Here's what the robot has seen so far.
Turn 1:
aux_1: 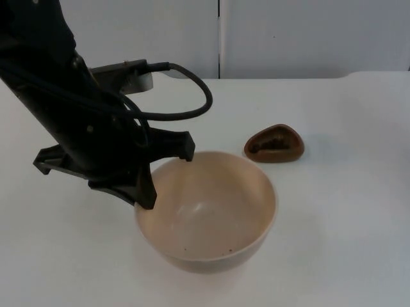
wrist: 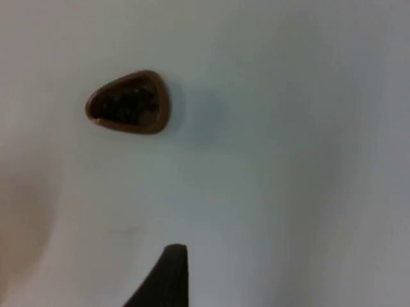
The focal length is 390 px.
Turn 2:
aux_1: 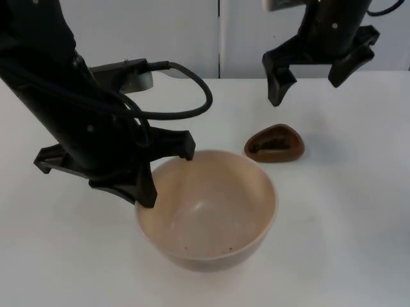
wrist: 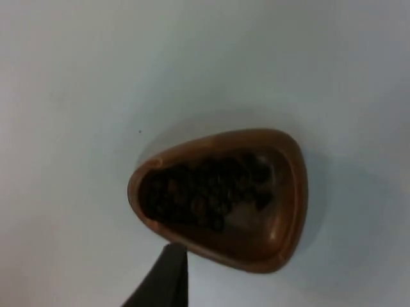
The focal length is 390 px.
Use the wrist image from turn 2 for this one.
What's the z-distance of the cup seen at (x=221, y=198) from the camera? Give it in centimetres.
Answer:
21.2 cm.
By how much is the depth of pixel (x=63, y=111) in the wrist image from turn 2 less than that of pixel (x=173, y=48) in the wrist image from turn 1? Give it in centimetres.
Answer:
24.6 cm.
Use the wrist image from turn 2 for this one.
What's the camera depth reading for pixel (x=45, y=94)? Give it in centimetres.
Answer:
22.3 cm.
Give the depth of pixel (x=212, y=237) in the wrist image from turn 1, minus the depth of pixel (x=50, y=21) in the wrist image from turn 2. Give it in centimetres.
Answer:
20.3 cm.
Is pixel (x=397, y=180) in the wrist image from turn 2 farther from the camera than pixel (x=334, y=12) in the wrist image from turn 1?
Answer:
Nope.
